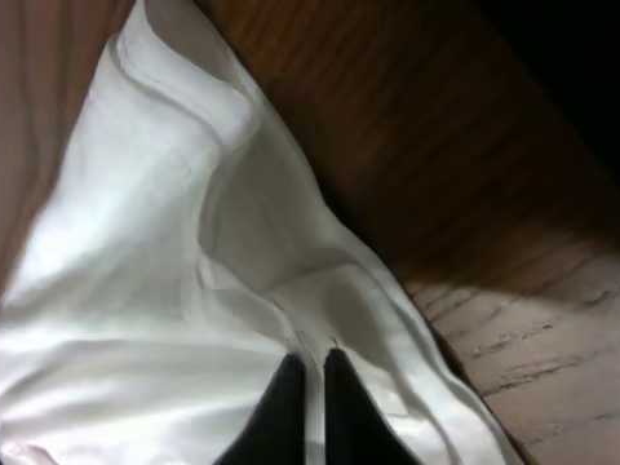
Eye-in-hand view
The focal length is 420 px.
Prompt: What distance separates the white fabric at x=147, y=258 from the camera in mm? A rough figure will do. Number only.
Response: 155

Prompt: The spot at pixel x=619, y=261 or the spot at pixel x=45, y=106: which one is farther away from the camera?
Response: spot at pixel x=45, y=106

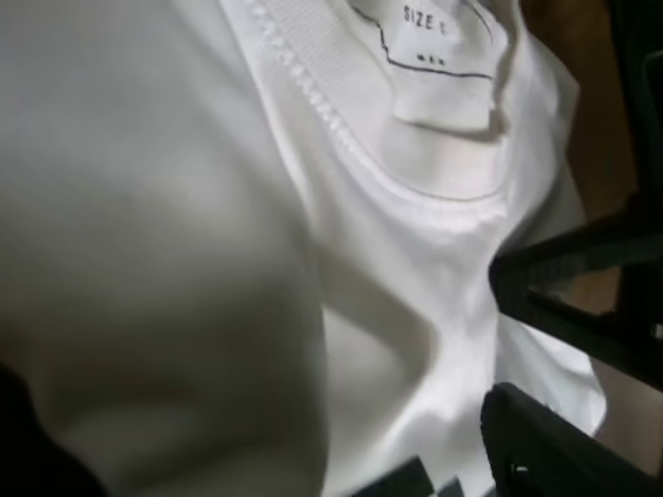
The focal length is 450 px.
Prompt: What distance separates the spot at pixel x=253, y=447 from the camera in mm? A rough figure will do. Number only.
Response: 96

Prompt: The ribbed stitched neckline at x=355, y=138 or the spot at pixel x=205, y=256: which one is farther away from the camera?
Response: ribbed stitched neckline at x=355, y=138

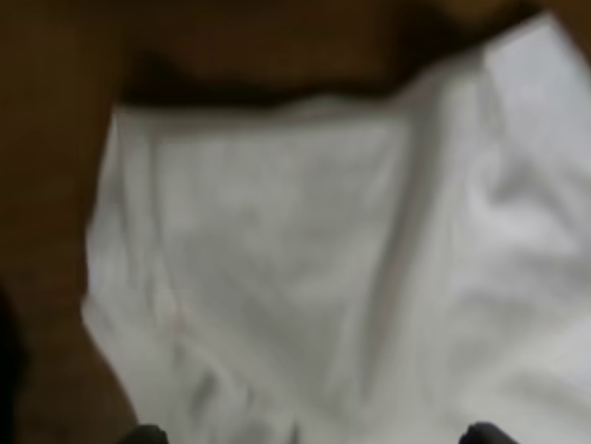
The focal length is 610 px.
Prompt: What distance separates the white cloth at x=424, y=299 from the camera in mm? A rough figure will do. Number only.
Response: 220

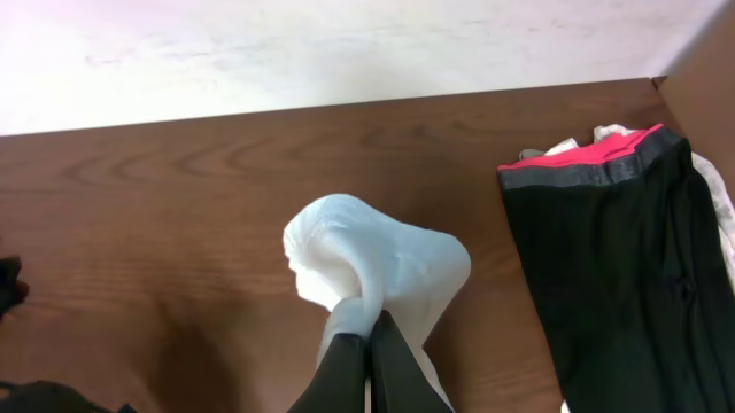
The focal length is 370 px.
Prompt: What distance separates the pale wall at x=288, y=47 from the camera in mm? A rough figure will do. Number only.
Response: 580

